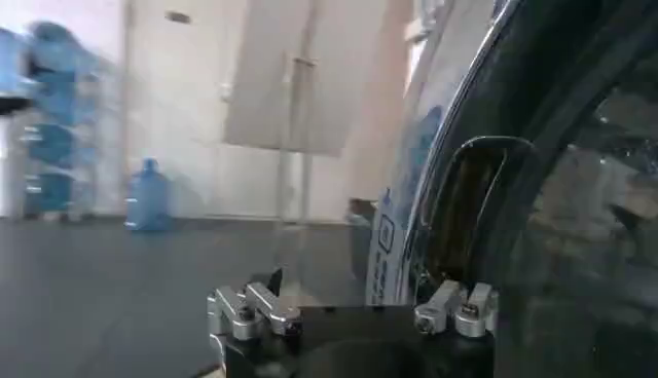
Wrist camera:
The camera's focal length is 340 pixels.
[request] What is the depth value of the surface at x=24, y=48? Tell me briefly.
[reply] Roughly 2.18 meters from the viewpoint.
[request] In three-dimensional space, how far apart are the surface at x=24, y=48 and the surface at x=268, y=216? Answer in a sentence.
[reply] The distance is about 2.07 meters.
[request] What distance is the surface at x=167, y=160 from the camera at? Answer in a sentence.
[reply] I'd estimate 2.84 meters.
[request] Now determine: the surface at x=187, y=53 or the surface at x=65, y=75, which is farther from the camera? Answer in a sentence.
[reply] The surface at x=187, y=53 is farther.
